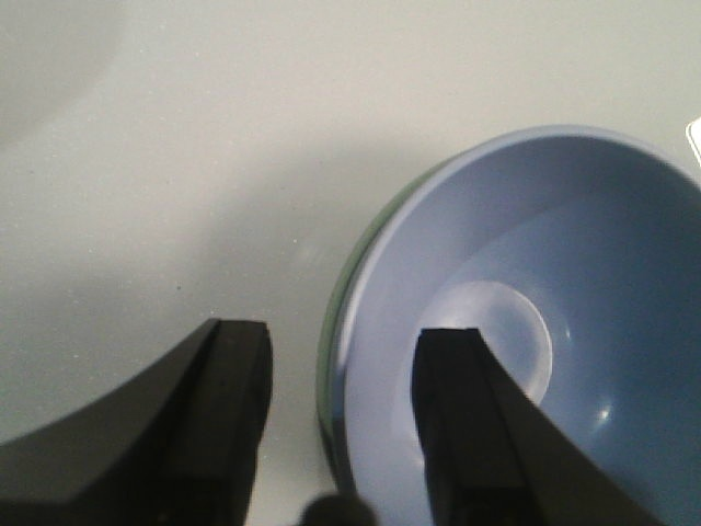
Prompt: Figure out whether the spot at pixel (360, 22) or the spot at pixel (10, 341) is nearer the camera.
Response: the spot at pixel (10, 341)

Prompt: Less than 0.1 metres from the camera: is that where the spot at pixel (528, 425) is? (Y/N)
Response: Y

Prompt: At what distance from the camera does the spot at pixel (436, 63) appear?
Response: 0.207 metres

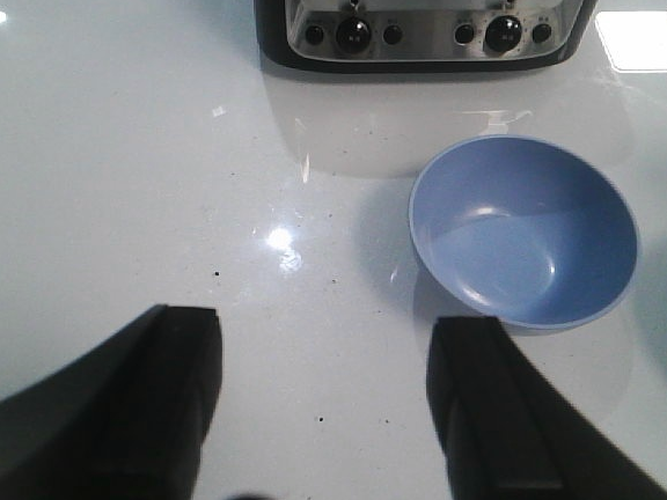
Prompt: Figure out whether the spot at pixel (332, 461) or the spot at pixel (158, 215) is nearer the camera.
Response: the spot at pixel (332, 461)

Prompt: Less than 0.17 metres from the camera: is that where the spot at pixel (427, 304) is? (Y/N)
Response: N

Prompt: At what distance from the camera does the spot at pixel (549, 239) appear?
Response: 0.383 metres

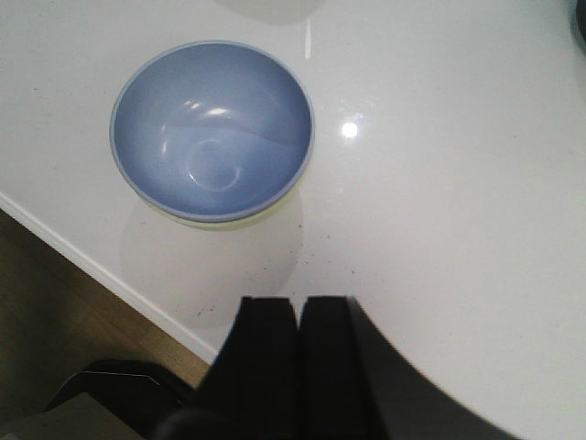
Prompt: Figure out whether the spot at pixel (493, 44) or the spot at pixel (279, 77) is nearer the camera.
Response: the spot at pixel (279, 77)

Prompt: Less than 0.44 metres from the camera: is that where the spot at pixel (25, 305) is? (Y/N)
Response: N

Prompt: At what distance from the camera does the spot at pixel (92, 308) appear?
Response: 1.050 metres

